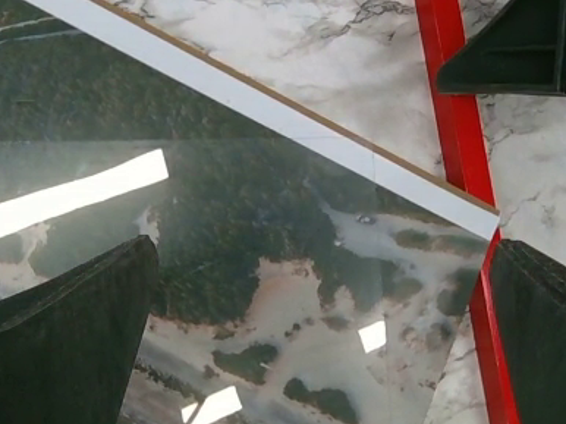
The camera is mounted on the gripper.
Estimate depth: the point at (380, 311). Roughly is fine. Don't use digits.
three hundred thirty-seven millimetres
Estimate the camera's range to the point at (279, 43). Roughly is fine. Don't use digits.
three hundred thirty-seven millimetres
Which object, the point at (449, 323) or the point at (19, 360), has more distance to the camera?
the point at (449, 323)
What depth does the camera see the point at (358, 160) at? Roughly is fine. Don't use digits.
three hundred forty-three millimetres
